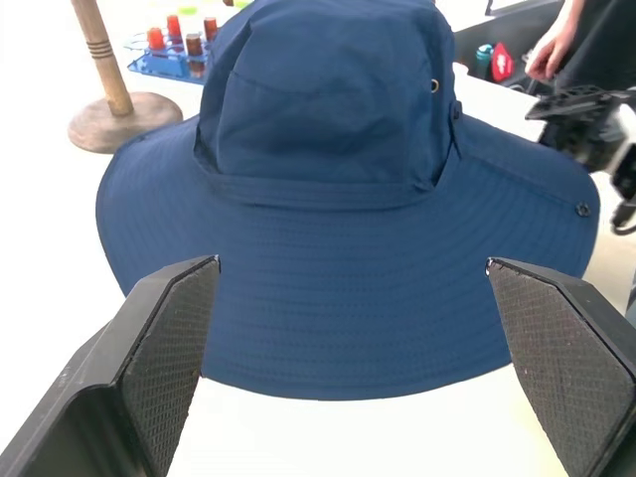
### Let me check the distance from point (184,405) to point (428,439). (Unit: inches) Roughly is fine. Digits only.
7

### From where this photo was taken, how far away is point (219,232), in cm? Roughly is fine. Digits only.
22

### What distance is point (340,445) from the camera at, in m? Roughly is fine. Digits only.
0.21

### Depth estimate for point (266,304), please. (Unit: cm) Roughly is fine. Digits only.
21

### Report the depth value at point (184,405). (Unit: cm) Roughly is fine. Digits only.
8

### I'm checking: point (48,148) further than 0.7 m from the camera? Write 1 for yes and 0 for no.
0

